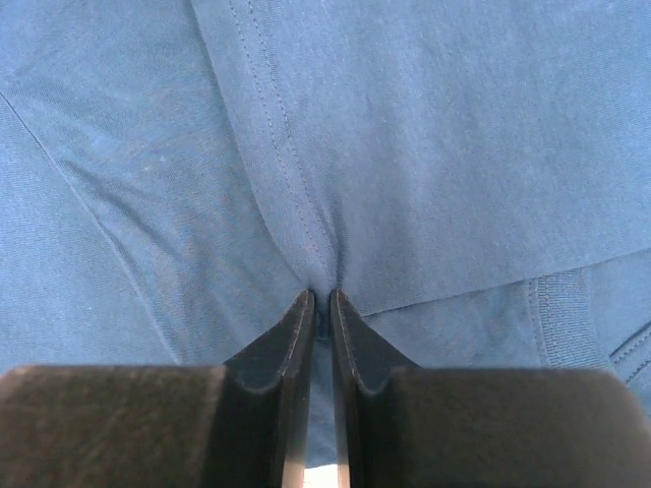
Tell me the distance from the camera to pixel 420,77.
~13.8cm
In this picture, how far from the camera is pixel 435,100?
~13.9cm
What distance separates pixel 328,433 from the camera?
~15.5cm
Please tell me the depth of pixel 177,231 as seen from the camera.
~15.2cm
Work out how far pixel 347,167 is from the camera's viewpoint.
~14.4cm
What's the distance to pixel 110,308 from the camera position?
~16.0cm
Judge whether pixel 125,303 lies more than 10cm away from the camera. True or false?
True
